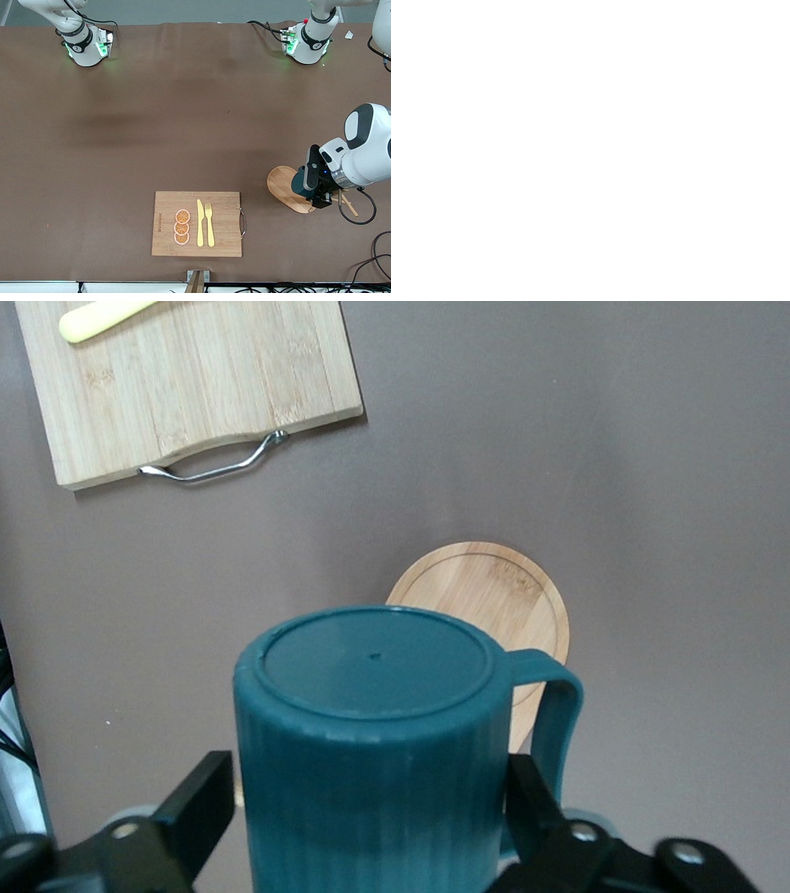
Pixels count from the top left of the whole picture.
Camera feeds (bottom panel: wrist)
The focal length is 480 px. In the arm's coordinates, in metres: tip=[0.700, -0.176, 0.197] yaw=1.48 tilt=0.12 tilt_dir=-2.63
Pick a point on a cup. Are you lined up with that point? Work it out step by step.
Cup: at (370, 721)
Going straight down, the gripper lands at: (369, 783)
Gap right in the picture ≈ 0.009 m
Gap up in the picture ≈ 0.035 m
Picture right, in the arm's axes = (cos(yaw), sin(yaw)) = (cos(1.48), sin(1.48)) = (0.091, 0.996)
Picture up, in the arm's axes = (-sin(yaw), cos(yaw)) = (-0.996, 0.091)
Move = gap right * picture right + gap up * picture up = 0.009 * (0.091, 0.996) + 0.035 * (-0.996, 0.091) = (-0.034, 0.012) m
Target = tip + move = (0.700, -0.176) + (-0.034, 0.012) = (0.666, -0.164) m
Length of the move = sqrt((-0.034)^2 + 0.012^2) = 0.036 m
Lined up (within 0.02 m)? 0.036 >= 0.02, so no
